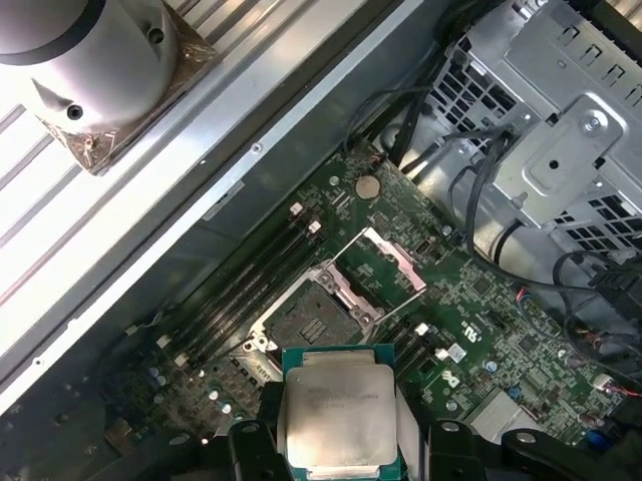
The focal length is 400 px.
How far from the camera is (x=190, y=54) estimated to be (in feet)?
1.162

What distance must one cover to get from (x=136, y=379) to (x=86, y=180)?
185mm

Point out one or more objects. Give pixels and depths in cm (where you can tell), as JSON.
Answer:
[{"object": "cpu cover", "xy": [396, 256]}, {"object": "green circuit board", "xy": [502, 332], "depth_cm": 32.0}]

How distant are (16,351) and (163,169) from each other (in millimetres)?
217

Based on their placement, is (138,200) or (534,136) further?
(138,200)

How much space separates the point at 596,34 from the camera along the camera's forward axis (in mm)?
251

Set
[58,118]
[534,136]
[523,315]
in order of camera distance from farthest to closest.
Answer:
[58,118]
[523,315]
[534,136]

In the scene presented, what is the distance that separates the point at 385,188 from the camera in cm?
33.0

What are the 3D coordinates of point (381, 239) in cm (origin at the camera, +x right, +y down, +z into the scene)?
(5.1, -0.4, 32.3)

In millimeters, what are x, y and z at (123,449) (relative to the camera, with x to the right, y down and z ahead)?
(-146, 154, 296)

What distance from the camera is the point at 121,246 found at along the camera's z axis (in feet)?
0.585

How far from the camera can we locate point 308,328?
0.320 m

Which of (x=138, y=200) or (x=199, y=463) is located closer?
(x=199, y=463)

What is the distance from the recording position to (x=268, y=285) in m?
0.325

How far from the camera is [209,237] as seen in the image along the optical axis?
0.253 m

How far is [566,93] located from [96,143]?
36.9 centimetres

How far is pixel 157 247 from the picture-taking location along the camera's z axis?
180mm

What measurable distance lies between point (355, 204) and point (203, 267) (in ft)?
0.432
